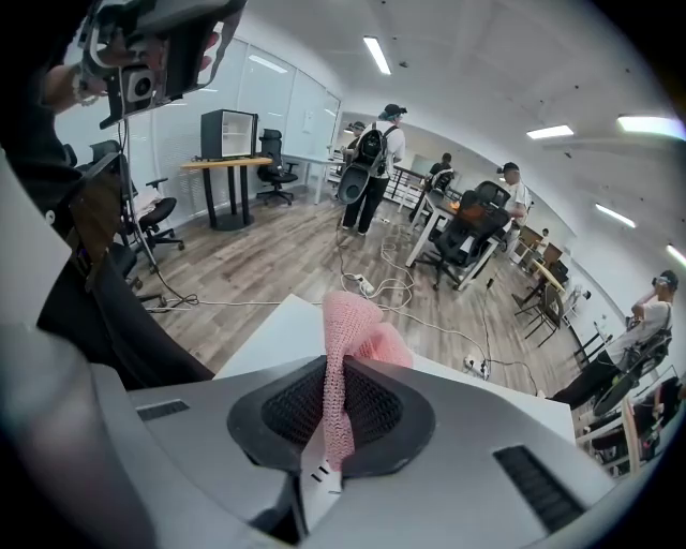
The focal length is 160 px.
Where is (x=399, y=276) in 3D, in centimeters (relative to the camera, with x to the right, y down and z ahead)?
(61.2, -0.7, 165.4)

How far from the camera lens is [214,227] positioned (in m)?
1.582

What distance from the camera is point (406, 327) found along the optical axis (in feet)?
3.862

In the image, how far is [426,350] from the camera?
1.057 metres

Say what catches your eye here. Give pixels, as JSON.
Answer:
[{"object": "cloth", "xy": [348, 343]}]

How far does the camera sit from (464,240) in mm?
1297

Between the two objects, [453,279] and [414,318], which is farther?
[453,279]

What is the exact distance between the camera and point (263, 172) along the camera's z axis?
2.056 metres

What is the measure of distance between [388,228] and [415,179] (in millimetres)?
2565

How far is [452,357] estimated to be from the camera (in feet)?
3.405

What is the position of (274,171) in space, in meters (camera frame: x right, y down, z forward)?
(-1.000, -1.599, 2.099)

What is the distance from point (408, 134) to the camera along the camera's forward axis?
10.755 feet

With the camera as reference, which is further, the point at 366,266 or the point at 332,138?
the point at 332,138

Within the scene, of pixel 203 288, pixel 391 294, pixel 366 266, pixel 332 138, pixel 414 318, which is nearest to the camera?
pixel 203 288

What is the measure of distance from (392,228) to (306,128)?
8.884 ft

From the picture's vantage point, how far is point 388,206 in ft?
12.492

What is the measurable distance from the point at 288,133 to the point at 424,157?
3451 mm

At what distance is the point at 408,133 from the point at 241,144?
13.794ft
